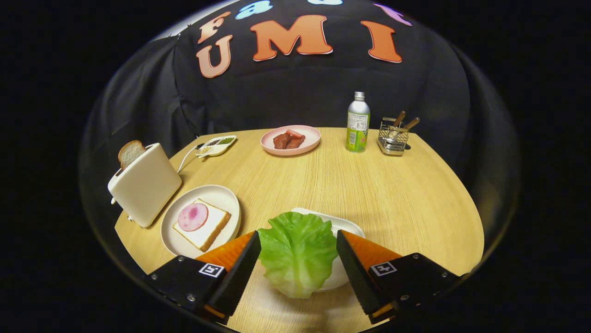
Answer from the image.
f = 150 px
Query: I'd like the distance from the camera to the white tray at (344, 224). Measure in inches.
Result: about 8.5in
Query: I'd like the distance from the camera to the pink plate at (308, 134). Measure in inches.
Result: about 20.3in
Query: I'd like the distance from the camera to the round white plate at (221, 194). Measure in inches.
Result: about 11.7in
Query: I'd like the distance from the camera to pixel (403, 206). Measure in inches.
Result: about 9.4in
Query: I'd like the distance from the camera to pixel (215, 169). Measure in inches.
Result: about 16.1in
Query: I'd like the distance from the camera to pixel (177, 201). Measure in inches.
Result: about 10.1in
